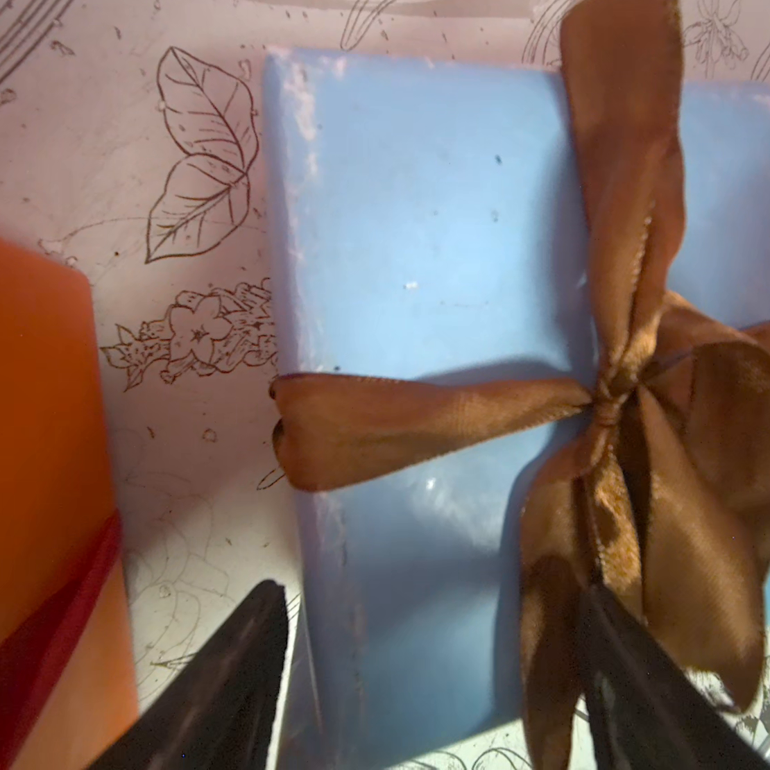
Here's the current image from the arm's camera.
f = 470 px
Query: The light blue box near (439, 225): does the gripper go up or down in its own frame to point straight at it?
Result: The gripper should go up.
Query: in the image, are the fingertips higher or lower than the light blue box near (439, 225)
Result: In the image, the fingertips appear lower than the light blue box near (439, 225).
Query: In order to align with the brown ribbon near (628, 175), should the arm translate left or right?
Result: For the brown ribbon near (628, 175), it's right.
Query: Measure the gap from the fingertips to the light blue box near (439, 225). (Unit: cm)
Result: Around 7.3 cm, I'd say.
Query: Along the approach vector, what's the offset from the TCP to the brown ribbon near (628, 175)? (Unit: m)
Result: Approximately 0.035 m.
